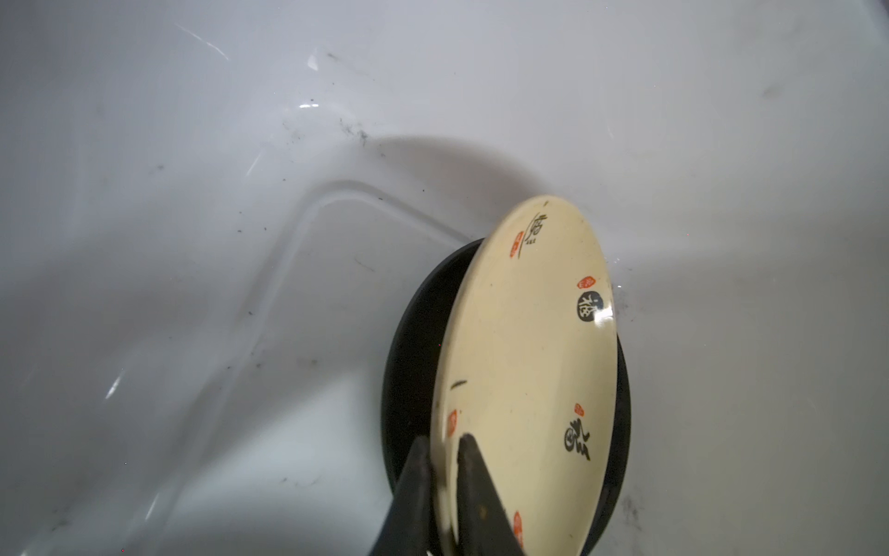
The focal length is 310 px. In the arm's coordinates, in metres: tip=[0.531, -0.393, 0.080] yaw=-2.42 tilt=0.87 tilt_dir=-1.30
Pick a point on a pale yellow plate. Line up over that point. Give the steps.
Pale yellow plate: pixel (524, 360)
Spot straight below the gripper: (384, 425)
Error right in the picture ≈ 0.052 m
Error up in the picture ≈ 0.026 m
Picture right, in the arm's axes = (cos(yaw), sin(yaw)) = (cos(-2.42), sin(-2.42)) = (-0.751, -0.661)
Picture up, in the arm's axes = (-sin(yaw), cos(yaw)) = (0.661, -0.751)
Move = error right × picture right + error up × picture up = 0.052 × (-0.751, -0.661) + 0.026 × (0.661, -0.751) = (-0.022, -0.054) m
New position = tip + move = (0.531, -0.393) + (-0.022, -0.054) = (0.509, -0.447) m
Length of the move = √((-0.022)² + (-0.054)²) = 0.058 m
Lined up already (within 0.02 m)? 0.058 ≥ 0.02, so no
